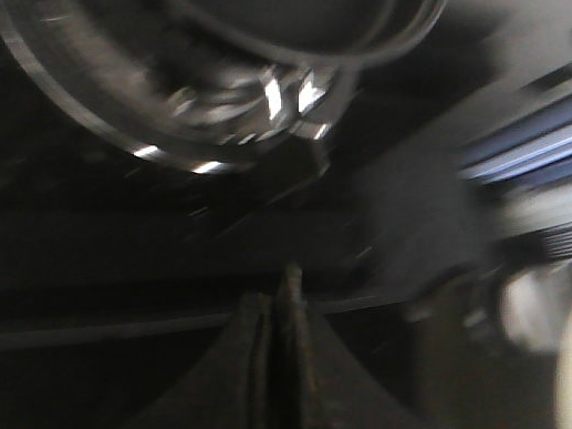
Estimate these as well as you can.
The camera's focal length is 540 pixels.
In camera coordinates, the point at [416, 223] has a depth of 0.29 m.
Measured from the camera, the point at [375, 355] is 0.26 m away.
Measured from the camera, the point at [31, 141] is 0.22 m away.
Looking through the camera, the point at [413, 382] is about 0.26 m away.
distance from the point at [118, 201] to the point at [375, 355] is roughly 0.14 m
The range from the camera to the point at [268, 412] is 0.09 m.
